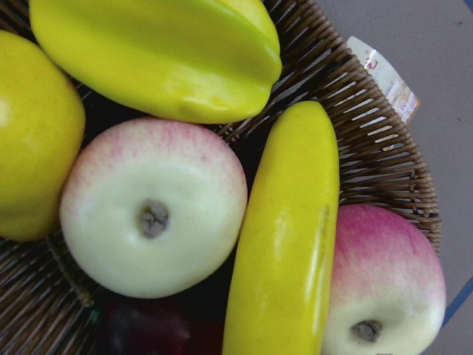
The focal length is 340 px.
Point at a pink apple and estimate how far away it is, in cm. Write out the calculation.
Position in the image: (153, 203)
Edges: (62, 193), (240, 223)
Apparent size = √((240 - 62)² + (223 - 193)²) = 181 px
Actual size ≈ 7.0 cm
Depth = focal length · actual size / apparent size = 340 · 7.0 / 181 = 13.1 cm
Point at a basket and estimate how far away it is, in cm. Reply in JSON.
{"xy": [46, 312], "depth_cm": 18.1}
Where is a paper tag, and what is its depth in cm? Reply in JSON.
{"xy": [403, 100], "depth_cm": 22.6}
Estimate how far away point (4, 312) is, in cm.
16.8
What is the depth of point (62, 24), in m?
0.124
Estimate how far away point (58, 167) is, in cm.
12.8
